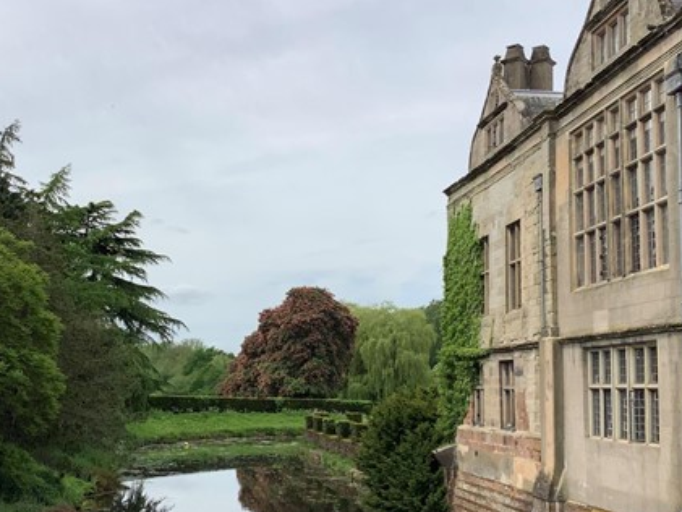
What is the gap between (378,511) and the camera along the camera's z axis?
21.8m

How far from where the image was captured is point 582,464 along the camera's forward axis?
565 inches

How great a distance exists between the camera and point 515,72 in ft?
67.0

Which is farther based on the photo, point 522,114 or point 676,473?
point 522,114

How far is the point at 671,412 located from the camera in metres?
11.7

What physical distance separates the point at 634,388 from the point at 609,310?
1341 mm

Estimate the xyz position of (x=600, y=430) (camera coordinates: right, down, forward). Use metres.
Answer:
(4.17, 2.81, 13.87)

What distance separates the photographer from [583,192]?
14778 millimetres

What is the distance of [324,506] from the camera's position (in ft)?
85.6

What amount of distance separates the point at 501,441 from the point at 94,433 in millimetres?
11276

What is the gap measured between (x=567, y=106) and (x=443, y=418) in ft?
28.8

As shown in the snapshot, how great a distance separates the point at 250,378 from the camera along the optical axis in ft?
212

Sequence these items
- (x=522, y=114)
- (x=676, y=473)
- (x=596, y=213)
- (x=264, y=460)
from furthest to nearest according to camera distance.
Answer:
(x=264, y=460), (x=522, y=114), (x=596, y=213), (x=676, y=473)

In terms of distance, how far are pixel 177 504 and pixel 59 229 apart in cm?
1585

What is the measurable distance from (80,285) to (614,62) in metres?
24.6

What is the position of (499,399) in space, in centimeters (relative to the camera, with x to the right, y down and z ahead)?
(334, 303, 1809)

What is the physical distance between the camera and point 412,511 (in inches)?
828

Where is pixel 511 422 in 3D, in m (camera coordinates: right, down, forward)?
(3.50, 3.43, 17.67)

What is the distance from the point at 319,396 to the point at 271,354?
5332 mm

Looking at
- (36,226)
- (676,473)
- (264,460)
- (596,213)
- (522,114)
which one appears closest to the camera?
(676,473)

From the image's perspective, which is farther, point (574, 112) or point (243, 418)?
point (243, 418)

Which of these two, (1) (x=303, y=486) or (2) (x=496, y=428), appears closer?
(2) (x=496, y=428)

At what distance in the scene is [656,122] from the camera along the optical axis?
12.6 metres
